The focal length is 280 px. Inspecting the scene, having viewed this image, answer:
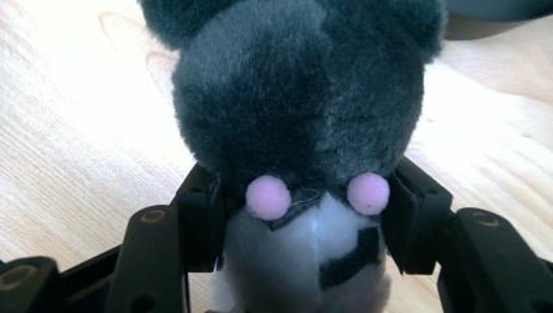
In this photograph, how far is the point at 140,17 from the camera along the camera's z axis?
0.465 ft

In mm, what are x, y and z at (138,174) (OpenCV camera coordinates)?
(-73, 10, 151)

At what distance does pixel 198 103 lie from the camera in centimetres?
6.3

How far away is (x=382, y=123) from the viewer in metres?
0.061

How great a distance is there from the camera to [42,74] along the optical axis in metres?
0.144

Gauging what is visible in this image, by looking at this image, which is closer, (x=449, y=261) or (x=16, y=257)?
(x=449, y=261)

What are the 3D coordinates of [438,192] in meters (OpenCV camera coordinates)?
(0.041, 0.009, 0.071)

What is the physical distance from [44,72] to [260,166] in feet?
0.482

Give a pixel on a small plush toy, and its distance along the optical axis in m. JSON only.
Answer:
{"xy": [300, 111], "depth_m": 0.058}

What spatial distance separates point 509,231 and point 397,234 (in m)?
0.025

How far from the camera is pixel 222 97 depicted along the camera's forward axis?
0.198 feet

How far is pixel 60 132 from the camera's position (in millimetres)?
147

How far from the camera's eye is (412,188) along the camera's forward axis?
7.5 centimetres

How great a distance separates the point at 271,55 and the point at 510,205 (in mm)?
174

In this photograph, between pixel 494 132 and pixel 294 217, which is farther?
pixel 494 132

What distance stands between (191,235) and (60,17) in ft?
0.464

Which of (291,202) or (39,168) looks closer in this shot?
(291,202)

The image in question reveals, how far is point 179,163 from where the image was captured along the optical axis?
0.495ft
